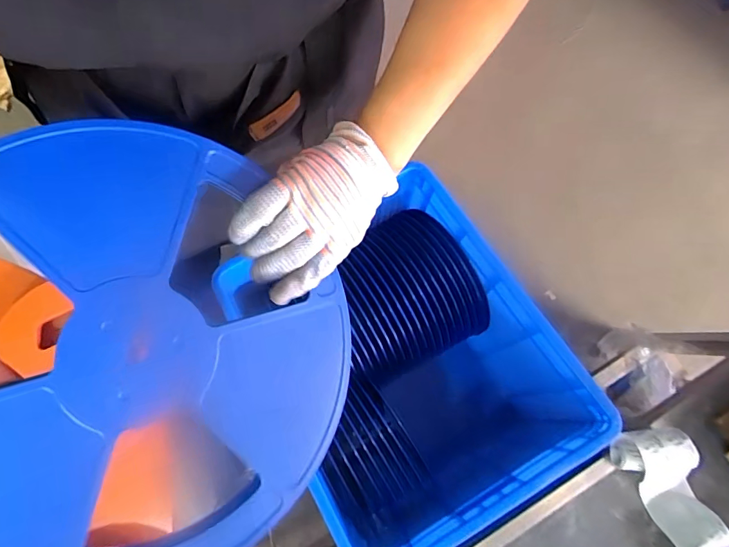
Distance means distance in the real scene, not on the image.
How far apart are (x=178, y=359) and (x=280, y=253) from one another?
0.351 feet

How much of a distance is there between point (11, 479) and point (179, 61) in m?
0.274

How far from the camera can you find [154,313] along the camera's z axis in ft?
0.922

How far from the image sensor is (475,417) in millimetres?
1022

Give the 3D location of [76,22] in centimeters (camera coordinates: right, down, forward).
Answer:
(-14.8, -12.9, 19.5)

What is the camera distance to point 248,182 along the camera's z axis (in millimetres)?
318

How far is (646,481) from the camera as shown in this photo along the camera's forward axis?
727 mm

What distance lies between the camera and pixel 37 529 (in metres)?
0.240

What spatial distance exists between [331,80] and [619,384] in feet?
3.693

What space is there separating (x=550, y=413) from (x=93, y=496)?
0.826m

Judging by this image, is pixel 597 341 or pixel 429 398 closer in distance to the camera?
pixel 429 398

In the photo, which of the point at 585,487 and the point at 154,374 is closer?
the point at 154,374

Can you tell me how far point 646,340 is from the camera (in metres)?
1.109

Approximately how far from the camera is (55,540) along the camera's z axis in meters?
0.246

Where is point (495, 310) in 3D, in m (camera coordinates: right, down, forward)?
(0.248, 0.071, 0.873)

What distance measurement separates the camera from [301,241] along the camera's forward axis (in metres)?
0.313

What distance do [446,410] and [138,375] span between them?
0.883 metres

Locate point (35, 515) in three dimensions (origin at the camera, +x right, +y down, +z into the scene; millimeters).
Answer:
(-203, 149, 240)

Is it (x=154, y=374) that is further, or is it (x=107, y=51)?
(x=154, y=374)

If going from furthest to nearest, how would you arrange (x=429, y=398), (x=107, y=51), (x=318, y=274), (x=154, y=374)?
(x=429, y=398)
(x=318, y=274)
(x=154, y=374)
(x=107, y=51)

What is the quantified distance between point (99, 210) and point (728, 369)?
1186 mm

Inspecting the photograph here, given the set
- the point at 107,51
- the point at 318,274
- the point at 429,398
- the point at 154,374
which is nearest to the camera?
the point at 107,51

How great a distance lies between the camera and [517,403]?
980mm
